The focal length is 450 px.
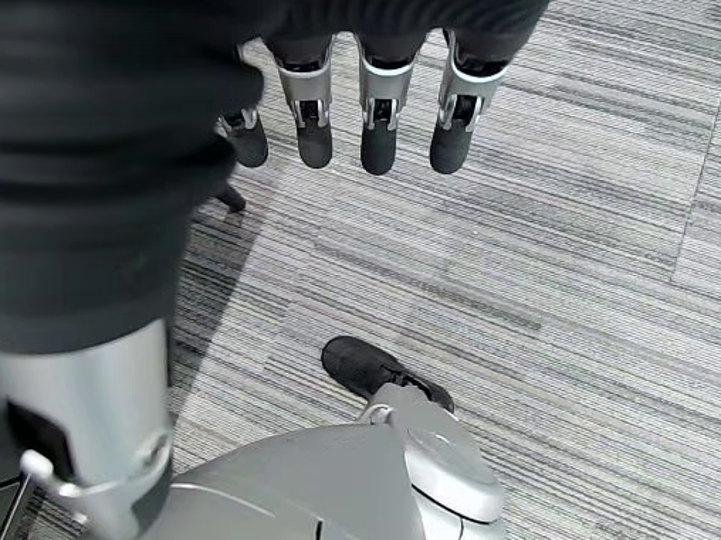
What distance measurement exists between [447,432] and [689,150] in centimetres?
52.6

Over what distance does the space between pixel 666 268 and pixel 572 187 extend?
5.92 inches

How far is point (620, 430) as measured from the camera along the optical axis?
552 mm

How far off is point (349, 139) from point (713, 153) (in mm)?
474

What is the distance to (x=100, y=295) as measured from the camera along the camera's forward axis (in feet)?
0.198

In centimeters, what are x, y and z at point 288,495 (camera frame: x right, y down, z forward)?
(-2.1, 6.7, 13.4)

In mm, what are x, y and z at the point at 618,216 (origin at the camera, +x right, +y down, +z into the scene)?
(332, -70, 593)

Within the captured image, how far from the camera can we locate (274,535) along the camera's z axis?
114 millimetres

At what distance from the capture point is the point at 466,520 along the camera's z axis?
0.256 m

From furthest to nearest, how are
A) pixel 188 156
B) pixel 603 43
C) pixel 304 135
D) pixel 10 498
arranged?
1. pixel 603 43
2. pixel 10 498
3. pixel 304 135
4. pixel 188 156

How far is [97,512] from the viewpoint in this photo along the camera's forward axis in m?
0.077

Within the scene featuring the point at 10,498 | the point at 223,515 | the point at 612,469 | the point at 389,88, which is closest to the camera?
the point at 223,515

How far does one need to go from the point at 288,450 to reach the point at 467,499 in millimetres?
144

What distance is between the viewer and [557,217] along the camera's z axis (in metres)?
0.601

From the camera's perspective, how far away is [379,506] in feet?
0.536

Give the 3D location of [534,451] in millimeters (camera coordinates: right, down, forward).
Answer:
(212, 222, 558)

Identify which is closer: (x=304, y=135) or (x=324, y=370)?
(x=304, y=135)

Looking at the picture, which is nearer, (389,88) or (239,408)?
(389,88)

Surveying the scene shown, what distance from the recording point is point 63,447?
69mm

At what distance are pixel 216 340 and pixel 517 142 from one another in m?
0.501

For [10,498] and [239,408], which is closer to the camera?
[10,498]

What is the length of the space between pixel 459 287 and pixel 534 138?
0.755 ft

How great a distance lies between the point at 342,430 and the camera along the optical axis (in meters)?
0.212
